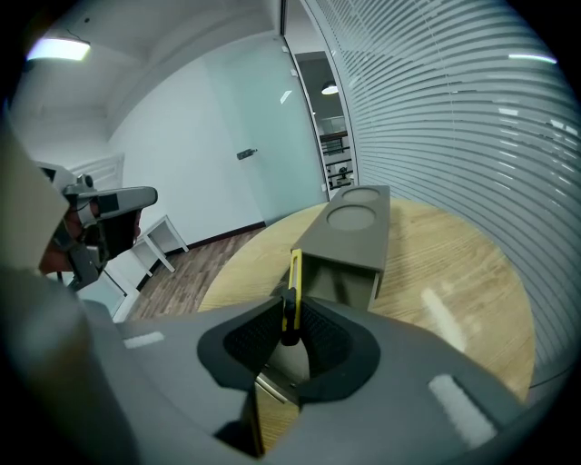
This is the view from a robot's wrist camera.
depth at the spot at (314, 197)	69 in
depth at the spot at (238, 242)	74 in
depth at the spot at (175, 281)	58 in
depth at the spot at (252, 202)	68 in
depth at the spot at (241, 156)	52 in
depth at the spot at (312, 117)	49 in
